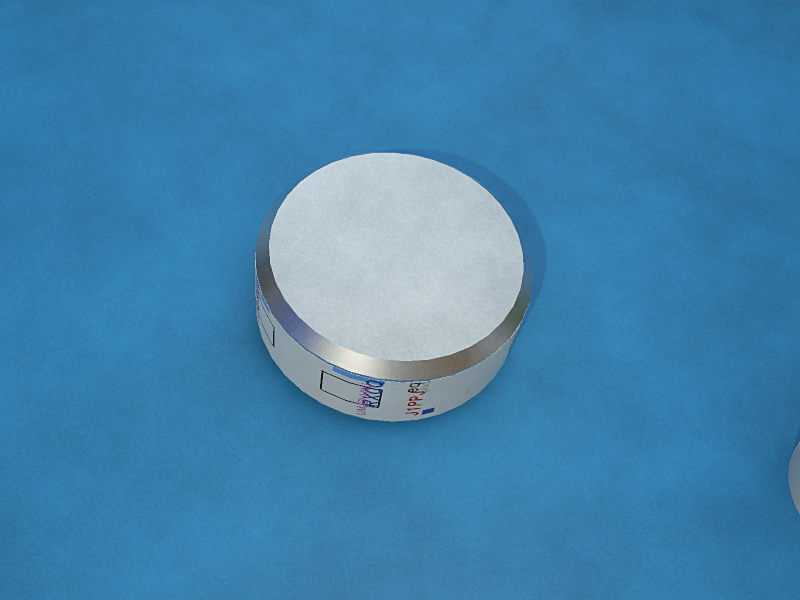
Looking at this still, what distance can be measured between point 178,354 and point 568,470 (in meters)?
0.126

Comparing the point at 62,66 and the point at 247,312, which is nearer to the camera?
the point at 247,312

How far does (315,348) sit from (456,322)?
41mm

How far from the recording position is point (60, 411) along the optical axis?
10.86 inches

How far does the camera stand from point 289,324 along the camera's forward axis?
0.264m

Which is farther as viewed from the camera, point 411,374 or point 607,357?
point 607,357

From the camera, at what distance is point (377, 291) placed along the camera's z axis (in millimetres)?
270

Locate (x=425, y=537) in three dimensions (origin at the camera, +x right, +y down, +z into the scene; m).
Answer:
(0.007, 0.068, 0.268)

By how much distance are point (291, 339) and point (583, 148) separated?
0.513 feet

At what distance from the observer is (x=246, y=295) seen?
1.003ft

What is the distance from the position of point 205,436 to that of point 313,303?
0.174 feet

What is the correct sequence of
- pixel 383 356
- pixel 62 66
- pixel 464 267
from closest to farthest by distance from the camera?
1. pixel 383 356
2. pixel 464 267
3. pixel 62 66

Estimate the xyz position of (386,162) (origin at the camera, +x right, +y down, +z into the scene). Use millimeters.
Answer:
(-4, -44, 298)

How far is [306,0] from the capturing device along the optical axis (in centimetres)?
38.8

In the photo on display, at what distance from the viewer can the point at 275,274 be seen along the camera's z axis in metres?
0.269

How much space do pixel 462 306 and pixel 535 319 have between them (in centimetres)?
5.1

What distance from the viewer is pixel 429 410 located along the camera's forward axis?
280 mm

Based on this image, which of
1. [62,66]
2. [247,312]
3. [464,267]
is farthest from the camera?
[62,66]

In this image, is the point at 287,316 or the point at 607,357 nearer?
the point at 287,316

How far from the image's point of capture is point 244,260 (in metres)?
0.313

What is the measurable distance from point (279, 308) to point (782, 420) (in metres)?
0.168

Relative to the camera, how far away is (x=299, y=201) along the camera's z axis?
285mm

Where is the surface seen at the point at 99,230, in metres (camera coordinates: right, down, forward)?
(-0.101, -0.023, 0.313)
